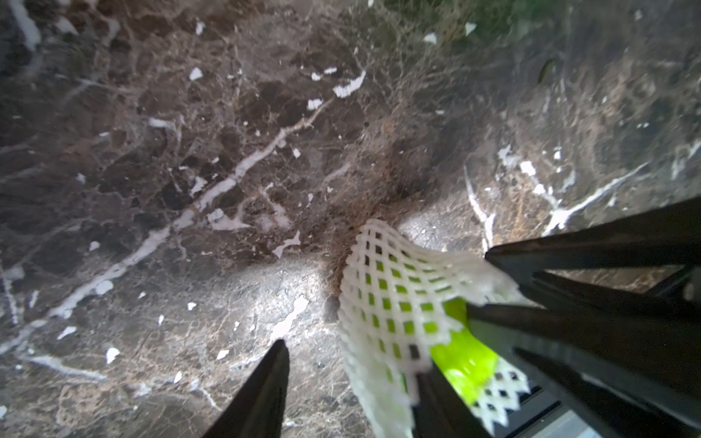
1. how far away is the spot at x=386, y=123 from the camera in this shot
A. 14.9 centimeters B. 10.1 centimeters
A
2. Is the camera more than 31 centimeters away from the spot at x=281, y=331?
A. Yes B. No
B
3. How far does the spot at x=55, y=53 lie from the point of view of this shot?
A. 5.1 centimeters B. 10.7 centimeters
B
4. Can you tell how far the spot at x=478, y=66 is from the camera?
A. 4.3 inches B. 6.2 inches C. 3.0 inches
B
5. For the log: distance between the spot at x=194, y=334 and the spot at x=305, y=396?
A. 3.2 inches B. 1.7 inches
A
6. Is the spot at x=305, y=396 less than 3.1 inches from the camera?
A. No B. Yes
A
